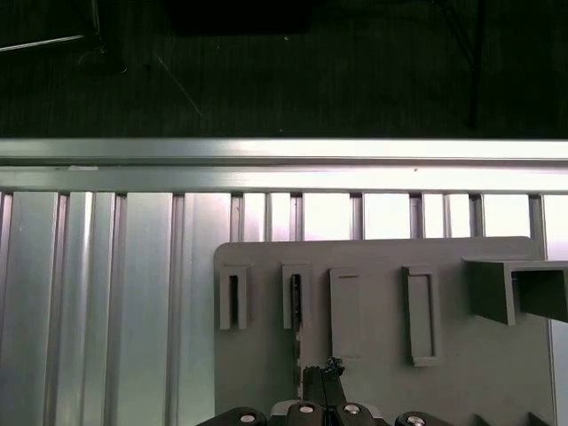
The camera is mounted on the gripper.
| more distant: the surface at 299,63 or the surface at 425,335 | The surface at 299,63 |
| deeper object, the surface at 185,406 vs the surface at 519,126 | The surface at 519,126 |
| distance camera to the surface at 141,287 | 228 millimeters |
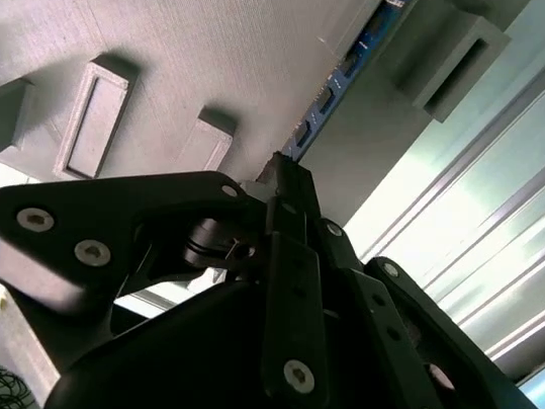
| more distant: the surface at 49,153 or the surface at 470,279 | The surface at 470,279 |
| deeper object, the surface at 519,76 vs the surface at 193,256 | The surface at 519,76 |
| distance camera to the surface at 126,358 | 60 millimeters |
